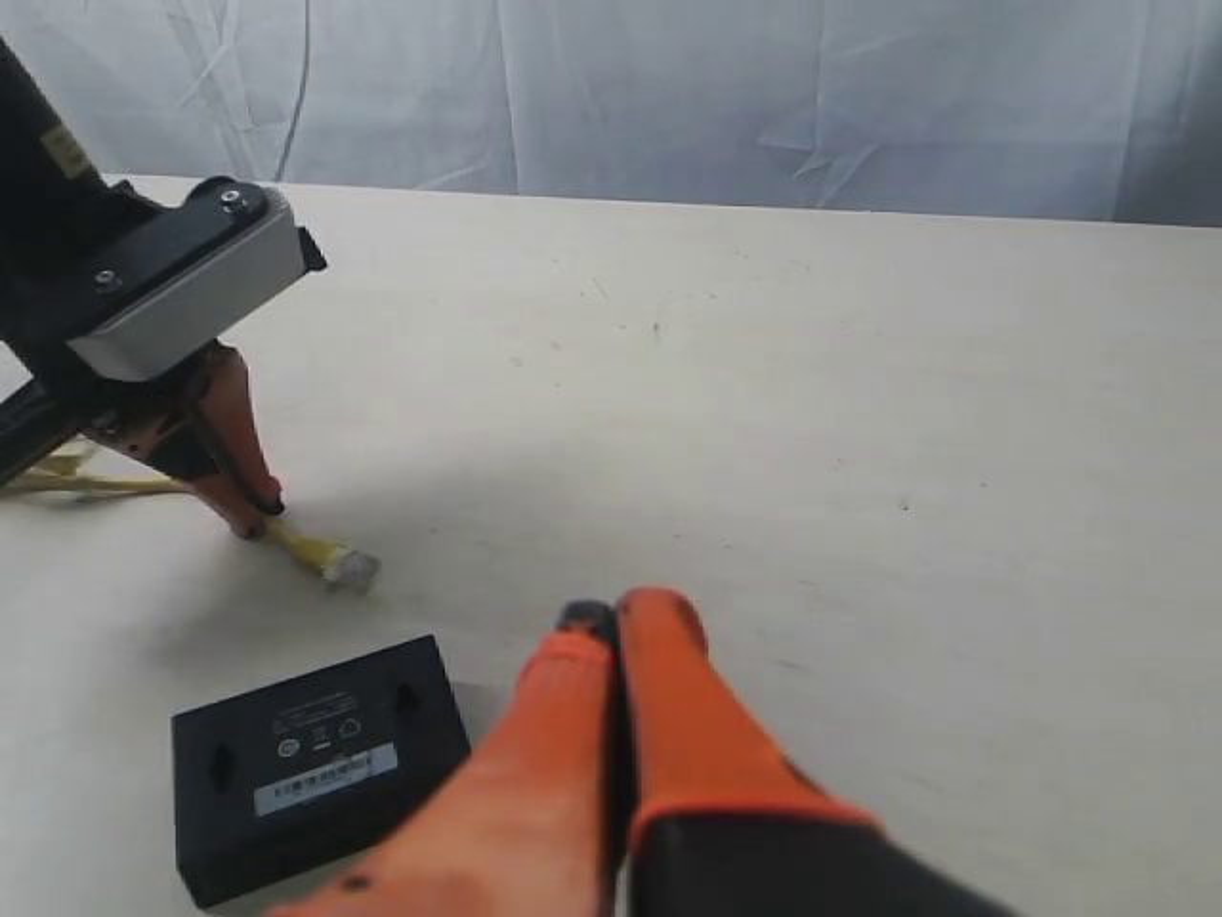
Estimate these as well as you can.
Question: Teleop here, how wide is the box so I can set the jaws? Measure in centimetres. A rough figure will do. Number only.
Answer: 6

